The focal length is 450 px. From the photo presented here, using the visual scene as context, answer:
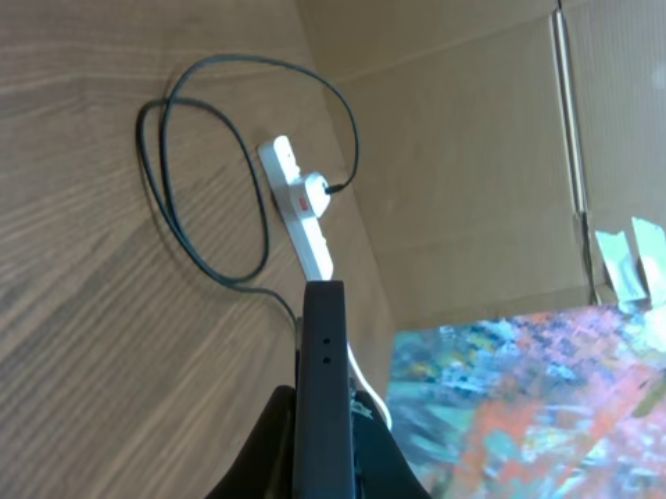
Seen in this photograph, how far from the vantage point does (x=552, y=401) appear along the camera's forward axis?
1111mm

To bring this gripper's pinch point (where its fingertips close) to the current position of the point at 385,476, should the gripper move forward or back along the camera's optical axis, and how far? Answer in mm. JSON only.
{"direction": "back", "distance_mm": 36}

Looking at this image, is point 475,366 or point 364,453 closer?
point 364,453

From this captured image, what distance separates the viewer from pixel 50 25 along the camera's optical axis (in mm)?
294

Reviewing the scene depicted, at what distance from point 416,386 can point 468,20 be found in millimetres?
854

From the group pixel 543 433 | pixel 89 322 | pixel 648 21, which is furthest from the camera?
pixel 543 433

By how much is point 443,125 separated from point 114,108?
69.6 centimetres

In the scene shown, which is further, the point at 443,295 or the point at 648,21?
the point at 443,295

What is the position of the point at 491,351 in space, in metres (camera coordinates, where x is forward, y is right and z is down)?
(1.089, 0.384, 0.246)

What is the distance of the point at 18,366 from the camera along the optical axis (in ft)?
0.754

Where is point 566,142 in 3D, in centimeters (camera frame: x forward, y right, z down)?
(86.2, 44.8, -20.6)

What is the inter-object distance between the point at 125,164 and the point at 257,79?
31.9 centimetres

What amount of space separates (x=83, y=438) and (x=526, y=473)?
4.236 ft

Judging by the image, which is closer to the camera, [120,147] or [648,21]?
[120,147]

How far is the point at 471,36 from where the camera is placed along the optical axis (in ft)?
2.723

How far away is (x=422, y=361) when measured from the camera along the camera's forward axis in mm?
1140

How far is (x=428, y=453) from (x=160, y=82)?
1.222 metres

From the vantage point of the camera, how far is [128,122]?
0.345 meters

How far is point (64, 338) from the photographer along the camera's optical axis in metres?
0.258

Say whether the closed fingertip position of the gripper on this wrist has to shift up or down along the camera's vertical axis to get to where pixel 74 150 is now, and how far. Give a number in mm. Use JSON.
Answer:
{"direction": "up", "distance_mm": 99}

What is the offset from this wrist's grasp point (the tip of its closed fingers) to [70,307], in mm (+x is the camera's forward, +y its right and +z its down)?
(171, -155, 0)

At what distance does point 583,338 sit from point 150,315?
1005 mm

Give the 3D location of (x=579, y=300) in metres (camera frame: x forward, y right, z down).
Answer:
(0.979, 0.536, 0.110)

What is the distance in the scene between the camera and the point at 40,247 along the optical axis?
0.255m

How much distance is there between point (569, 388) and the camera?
108.7cm

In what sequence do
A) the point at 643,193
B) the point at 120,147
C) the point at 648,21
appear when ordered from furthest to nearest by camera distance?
the point at 643,193
the point at 648,21
the point at 120,147

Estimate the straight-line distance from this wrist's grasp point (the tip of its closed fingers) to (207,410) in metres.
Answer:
0.305
